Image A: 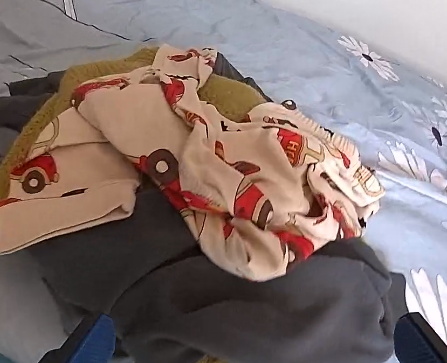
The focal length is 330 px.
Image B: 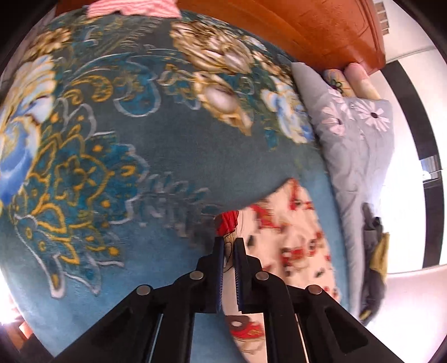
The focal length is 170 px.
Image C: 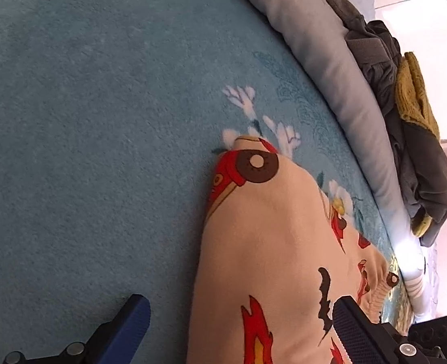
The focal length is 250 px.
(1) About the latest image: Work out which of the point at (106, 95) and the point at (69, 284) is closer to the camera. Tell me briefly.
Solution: The point at (69, 284), it seems.
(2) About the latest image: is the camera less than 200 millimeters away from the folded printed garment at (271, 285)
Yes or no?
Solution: yes
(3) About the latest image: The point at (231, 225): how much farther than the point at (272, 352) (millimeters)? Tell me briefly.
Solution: About 29 millimeters.
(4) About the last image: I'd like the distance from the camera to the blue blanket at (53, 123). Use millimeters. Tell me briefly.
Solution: 95 millimeters from the camera.
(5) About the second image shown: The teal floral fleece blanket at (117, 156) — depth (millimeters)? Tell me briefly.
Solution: It's 139 millimeters away.
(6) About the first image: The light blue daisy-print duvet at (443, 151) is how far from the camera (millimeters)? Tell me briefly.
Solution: Roughly 607 millimeters.
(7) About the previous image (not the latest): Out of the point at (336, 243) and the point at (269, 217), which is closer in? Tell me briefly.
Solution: The point at (269, 217) is the nearer one.
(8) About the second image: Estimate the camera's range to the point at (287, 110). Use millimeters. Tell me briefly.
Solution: Estimated at 359 millimeters.
